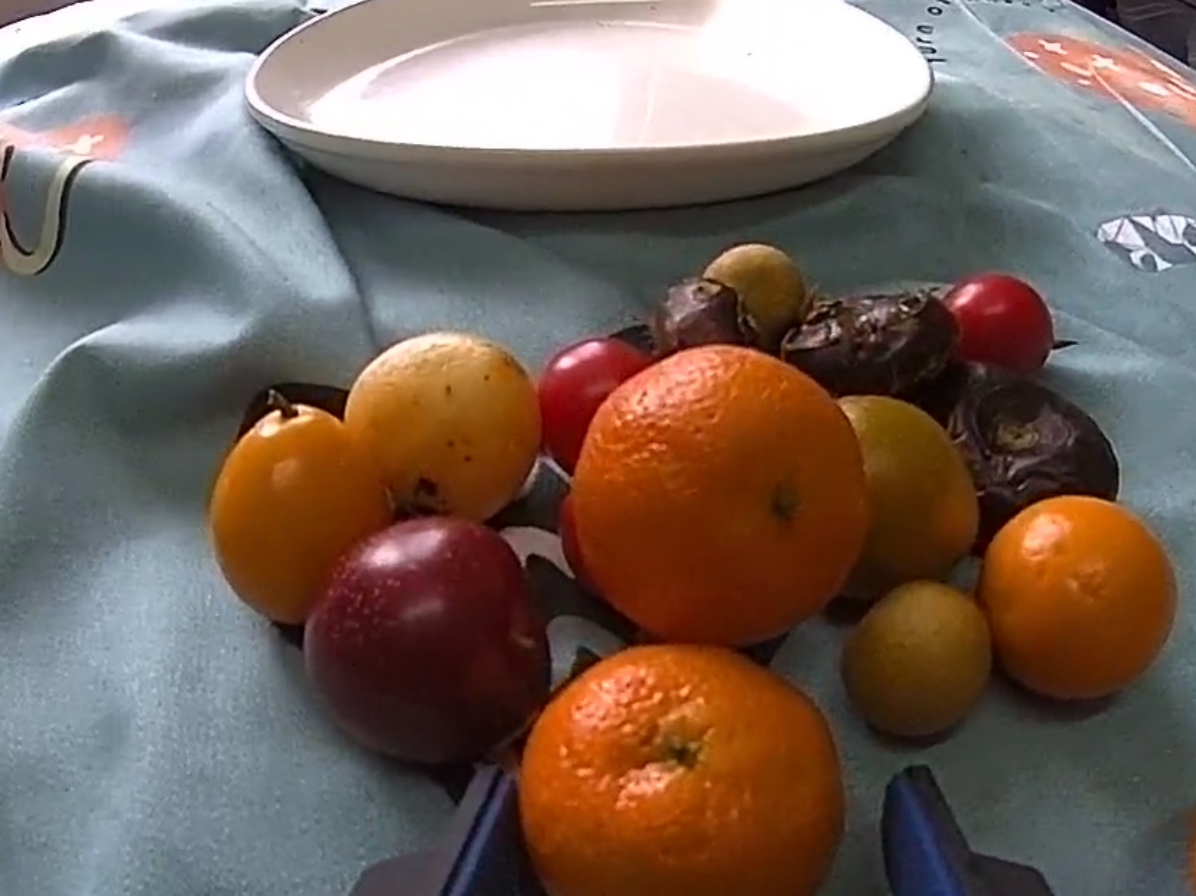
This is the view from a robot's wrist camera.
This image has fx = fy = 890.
Is the small green-brown fruit located at (x=913, y=655) wider than what fits between fingers that open to 1.7 cm?

Yes.

left or right: which way must the small green-brown fruit located at (x=913, y=655) shift to be centred horizontally in the frame?

Left.

For the small green-brown fruit located at (x=913, y=655), the stationary target, which direction must the dark red plum be moved horizontally in the image?

Right.

